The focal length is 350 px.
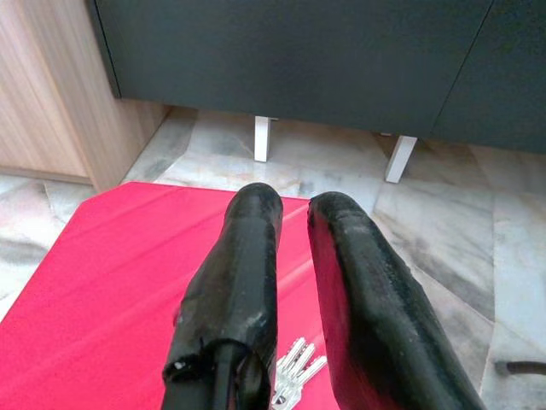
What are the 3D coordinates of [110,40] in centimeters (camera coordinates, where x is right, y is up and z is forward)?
(-35.6, 35.8, 76.7)

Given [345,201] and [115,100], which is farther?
[115,100]

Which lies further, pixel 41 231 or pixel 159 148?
pixel 159 148

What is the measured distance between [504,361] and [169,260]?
29.60 inches

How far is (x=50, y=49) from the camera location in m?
0.652

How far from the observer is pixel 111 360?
0.698 ft

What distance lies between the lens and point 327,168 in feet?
3.526

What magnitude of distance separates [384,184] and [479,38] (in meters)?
0.467

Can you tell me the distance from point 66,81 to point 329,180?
27.77 inches

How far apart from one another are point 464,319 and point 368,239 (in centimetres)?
83.1

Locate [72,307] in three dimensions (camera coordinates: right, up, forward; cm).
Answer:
(-13.7, -7.3, 23.7)

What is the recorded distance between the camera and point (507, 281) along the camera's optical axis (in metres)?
0.820

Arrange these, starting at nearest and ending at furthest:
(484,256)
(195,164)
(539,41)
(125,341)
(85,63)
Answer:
(125,341), (539,41), (85,63), (484,256), (195,164)

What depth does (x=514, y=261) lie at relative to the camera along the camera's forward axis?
859 mm

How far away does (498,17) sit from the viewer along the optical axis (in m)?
0.626

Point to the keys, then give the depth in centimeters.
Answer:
(294,370), 21.2 centimeters

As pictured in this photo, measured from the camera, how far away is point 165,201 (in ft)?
1.034

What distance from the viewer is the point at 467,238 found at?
2.962 ft
